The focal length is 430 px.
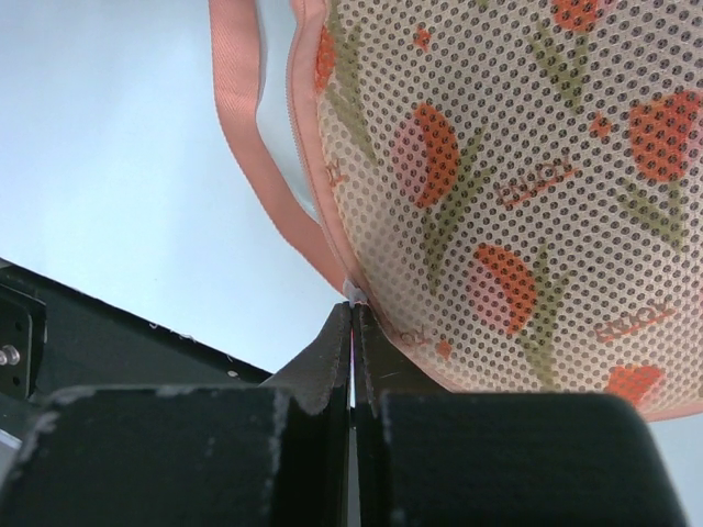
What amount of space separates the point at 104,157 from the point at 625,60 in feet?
0.798

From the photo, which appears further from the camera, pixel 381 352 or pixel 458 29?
pixel 458 29

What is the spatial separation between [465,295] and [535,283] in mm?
23

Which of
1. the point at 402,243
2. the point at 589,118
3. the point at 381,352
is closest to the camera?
the point at 381,352

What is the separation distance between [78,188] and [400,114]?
0.203m

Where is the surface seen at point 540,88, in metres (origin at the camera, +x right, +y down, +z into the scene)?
(0.054, -0.052, 0.124)

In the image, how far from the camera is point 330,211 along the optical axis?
150 mm

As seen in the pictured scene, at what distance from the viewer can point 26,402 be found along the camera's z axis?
0.276 metres

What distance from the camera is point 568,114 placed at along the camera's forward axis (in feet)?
0.407

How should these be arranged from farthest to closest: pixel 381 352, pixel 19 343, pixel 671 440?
pixel 19 343 → pixel 671 440 → pixel 381 352

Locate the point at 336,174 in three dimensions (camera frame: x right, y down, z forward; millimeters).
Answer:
(-7, -32, 147)

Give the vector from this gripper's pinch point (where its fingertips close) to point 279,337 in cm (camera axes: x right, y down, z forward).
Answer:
(-3.9, 2.0, 7.4)

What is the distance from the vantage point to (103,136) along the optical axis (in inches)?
9.13

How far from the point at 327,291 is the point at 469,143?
4.07 inches

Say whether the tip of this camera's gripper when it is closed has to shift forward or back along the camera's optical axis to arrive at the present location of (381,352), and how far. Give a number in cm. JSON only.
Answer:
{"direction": "back", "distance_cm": 5.0}

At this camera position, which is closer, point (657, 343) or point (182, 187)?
point (657, 343)

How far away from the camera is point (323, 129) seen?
5.78 inches

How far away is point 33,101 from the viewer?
0.241m

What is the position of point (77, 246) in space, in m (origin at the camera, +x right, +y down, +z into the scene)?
(-0.166, -0.012, 0.252)

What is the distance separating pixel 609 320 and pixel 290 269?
0.138 m

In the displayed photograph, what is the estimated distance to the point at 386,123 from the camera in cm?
14.1

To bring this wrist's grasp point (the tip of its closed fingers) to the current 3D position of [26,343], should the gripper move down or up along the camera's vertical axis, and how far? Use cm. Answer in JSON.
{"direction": "down", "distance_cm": 3.0}

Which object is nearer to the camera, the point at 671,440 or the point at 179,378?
the point at 671,440

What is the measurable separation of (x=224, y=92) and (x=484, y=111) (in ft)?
0.410

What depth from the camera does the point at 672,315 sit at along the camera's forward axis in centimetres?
13.5

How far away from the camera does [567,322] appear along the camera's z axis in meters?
0.144

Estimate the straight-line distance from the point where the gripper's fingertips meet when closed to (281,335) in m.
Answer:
0.085
